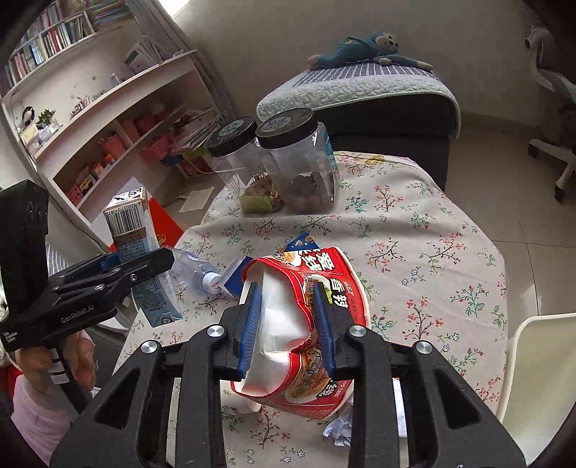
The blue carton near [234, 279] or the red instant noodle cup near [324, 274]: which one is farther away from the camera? the blue carton
